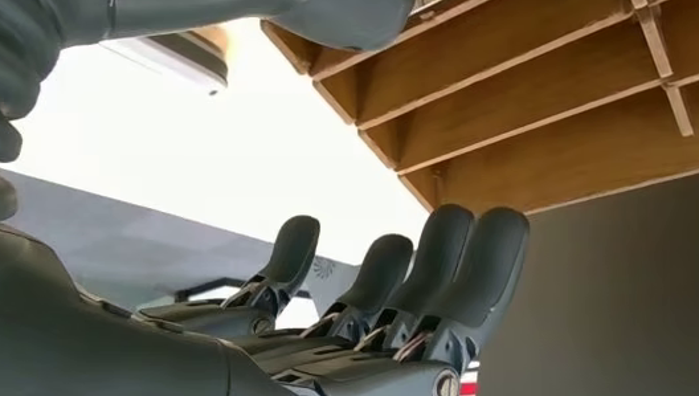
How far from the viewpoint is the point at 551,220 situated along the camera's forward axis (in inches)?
10.99

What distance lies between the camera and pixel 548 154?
0.208 m

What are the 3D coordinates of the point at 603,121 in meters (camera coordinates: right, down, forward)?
(0.092, -0.028, 0.198)

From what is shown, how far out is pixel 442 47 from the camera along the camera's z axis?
0.622 feet

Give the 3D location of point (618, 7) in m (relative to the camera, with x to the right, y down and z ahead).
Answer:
(0.075, -0.053, 0.153)

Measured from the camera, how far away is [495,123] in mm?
195

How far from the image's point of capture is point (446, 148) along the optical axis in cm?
20.5

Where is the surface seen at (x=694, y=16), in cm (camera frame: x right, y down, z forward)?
(10.4, -5.5, 16.4)

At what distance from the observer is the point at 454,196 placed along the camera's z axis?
0.747 ft

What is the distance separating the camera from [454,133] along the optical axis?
20.5 cm

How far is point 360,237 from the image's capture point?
0.639m

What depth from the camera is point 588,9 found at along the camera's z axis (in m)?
0.159
